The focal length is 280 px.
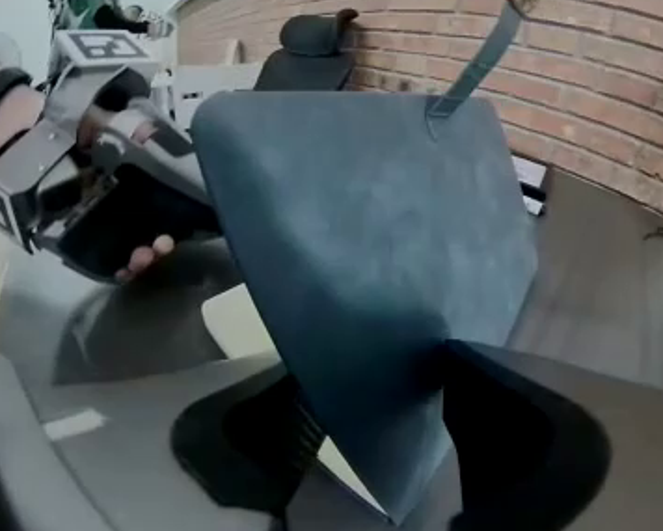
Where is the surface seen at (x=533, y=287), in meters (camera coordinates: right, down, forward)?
(0.168, 0.026, 0.202)

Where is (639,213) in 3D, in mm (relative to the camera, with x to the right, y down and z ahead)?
(527, -64, 304)

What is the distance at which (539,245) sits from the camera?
0.245 m

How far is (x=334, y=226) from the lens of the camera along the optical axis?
0.234 ft

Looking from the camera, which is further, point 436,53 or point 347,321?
point 436,53

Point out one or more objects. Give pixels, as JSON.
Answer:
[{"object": "blue cover", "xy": [362, 258]}, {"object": "elastic strap", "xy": [494, 41]}]

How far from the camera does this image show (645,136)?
0.275 metres

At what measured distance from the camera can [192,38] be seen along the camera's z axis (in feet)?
7.245

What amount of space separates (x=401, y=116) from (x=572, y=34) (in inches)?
23.66

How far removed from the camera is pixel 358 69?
2.520ft

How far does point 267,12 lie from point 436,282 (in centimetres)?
161.3

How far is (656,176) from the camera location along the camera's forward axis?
286 millimetres

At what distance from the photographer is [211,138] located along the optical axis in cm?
6.6

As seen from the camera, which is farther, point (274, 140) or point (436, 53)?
point (436, 53)

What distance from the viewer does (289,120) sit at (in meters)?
0.079

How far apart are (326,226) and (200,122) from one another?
4.4cm

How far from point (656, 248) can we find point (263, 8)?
68.56 inches

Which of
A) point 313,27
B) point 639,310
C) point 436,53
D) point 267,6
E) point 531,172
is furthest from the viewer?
point 267,6
